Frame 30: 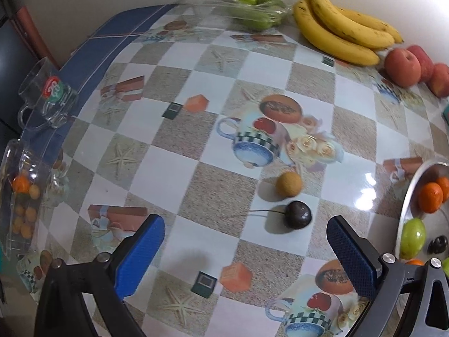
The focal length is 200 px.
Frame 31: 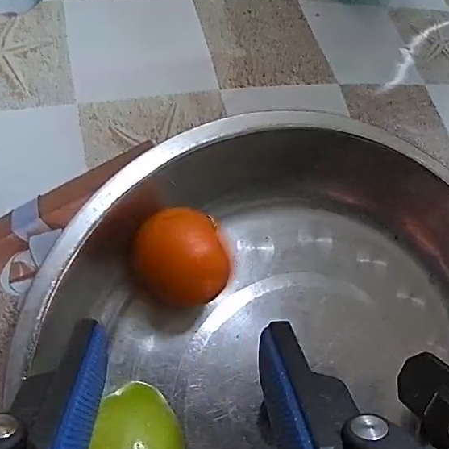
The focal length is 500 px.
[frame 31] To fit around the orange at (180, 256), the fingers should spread 3.4 cm.
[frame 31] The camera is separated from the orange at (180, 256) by 16.8 cm.
